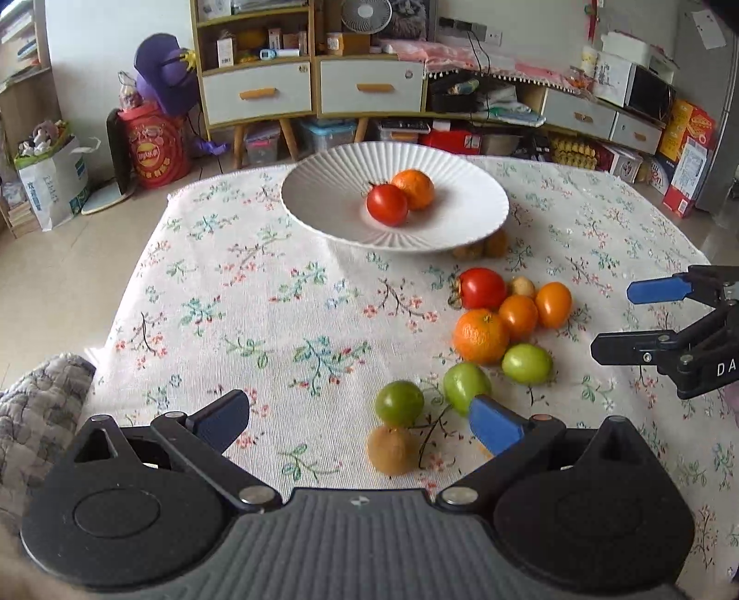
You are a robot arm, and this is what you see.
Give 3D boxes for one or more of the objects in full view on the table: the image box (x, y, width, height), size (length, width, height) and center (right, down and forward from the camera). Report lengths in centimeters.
1. brown round fruit: [367, 425, 50, 51], [2.4, 2.3, 2.1], [1.1, 7.9, 16.4] cm
2. green cherry tomato: [375, 380, 49, 47], [2.5, 2.1, 2.2], [1.6, 5.9, 18.2] cm
3. green cherry tomato: [502, 343, 51, 42], [3.2, 2.0, 2.3], [10.0, 4.3, 20.1] cm

